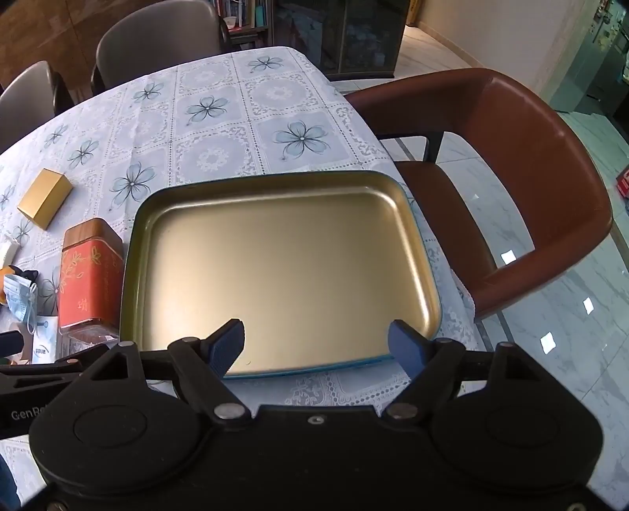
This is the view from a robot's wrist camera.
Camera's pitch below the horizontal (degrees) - 63°
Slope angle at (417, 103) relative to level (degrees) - 84°
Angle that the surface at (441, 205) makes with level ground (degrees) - 1°
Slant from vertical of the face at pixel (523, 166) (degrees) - 12°
